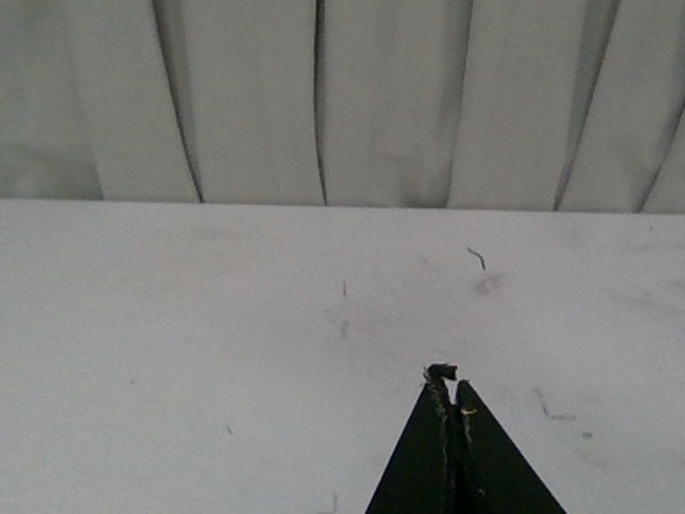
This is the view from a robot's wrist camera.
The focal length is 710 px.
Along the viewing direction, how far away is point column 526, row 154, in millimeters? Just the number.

639

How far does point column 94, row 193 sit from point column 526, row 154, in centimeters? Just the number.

42.6

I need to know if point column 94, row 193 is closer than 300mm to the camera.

no

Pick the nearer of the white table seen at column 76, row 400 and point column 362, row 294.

white table seen at column 76, row 400

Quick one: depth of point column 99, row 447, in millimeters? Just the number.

450

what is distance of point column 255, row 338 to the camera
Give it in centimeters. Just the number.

53.8

